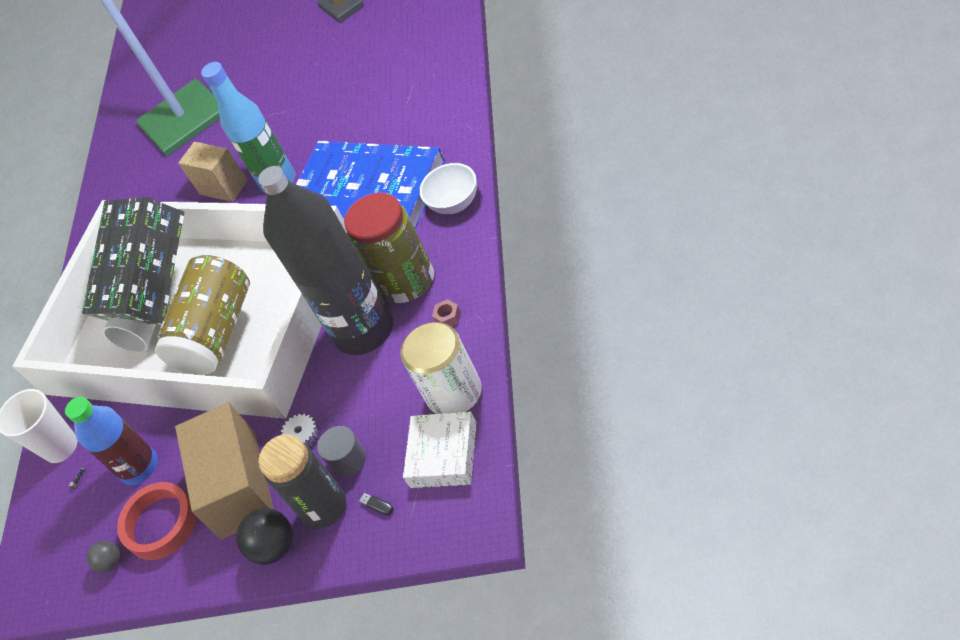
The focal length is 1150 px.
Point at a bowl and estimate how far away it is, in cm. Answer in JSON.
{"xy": [449, 188], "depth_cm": 166.2}
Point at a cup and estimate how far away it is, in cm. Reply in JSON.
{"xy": [45, 433], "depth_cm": 151.1}
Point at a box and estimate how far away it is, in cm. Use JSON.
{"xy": [133, 260], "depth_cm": 156.7}
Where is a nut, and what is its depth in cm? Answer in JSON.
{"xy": [444, 309], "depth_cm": 153.4}
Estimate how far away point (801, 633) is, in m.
2.068
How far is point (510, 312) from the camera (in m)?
2.663
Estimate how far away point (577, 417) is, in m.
2.452
